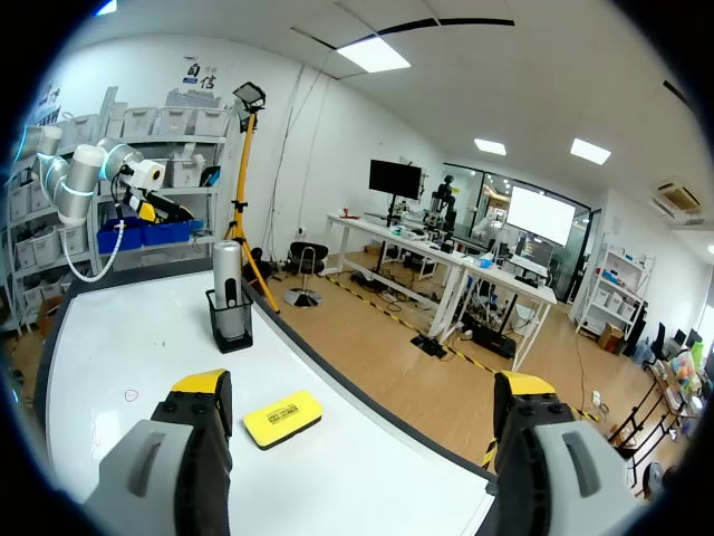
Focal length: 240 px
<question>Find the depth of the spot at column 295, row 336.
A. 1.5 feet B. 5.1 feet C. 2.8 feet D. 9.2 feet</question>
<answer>A</answer>
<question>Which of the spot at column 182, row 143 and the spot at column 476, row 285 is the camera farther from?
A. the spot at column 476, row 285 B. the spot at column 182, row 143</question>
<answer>A</answer>
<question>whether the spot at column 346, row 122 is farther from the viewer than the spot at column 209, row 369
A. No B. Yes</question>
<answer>B</answer>
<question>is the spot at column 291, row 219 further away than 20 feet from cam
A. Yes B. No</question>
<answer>B</answer>
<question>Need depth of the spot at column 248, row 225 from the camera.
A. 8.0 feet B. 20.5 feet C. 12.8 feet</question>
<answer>A</answer>
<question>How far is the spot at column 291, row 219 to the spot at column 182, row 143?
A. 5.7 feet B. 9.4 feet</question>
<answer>A</answer>
